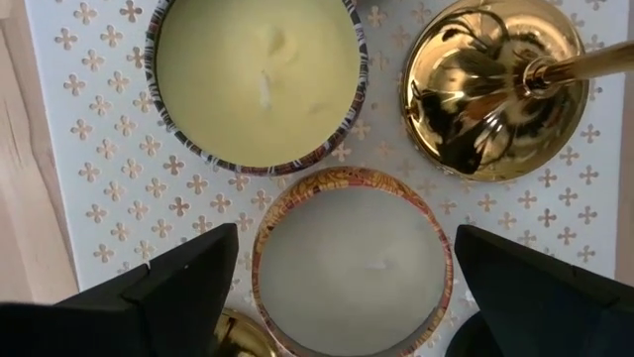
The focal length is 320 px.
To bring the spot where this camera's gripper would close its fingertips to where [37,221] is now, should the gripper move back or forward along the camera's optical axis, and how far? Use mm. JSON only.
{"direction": "forward", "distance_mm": 161}

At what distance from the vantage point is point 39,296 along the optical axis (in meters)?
0.281

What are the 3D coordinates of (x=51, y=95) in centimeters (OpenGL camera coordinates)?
(-9.9, 3.2, -11.7)

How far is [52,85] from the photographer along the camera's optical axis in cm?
11.6

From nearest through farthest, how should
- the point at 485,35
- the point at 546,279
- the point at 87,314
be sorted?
1. the point at 87,314
2. the point at 546,279
3. the point at 485,35

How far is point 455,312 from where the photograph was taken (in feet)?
0.432

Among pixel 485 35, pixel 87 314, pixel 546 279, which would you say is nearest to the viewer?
pixel 87 314

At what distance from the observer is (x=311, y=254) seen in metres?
0.103

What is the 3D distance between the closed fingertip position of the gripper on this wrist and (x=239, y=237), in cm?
4.6

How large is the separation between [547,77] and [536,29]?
0.023 m

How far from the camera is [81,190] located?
0.122 m

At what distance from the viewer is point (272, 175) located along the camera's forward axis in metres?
0.090

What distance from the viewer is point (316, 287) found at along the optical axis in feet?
0.345

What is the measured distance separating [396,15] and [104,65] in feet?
0.355

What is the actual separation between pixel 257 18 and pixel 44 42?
0.087 meters

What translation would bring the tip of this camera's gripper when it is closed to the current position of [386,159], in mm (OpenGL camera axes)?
(16, 28, -13)

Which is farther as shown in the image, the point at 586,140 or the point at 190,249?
the point at 586,140

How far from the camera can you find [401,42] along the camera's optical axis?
11.7 centimetres

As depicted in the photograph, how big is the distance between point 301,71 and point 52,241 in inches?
11.93

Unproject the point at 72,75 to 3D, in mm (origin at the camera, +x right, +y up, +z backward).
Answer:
(-91, 39, -117)

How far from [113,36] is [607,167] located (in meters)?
0.193

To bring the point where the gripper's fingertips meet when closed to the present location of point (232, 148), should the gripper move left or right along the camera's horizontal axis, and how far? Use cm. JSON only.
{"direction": "left", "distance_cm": 3.4}

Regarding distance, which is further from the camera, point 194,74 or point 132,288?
point 194,74

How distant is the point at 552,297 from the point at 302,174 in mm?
84

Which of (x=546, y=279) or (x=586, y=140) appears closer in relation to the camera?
(x=546, y=279)

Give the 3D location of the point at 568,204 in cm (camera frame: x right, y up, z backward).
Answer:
(9.9, -0.9, -12.6)

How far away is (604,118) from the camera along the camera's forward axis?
4.78 inches
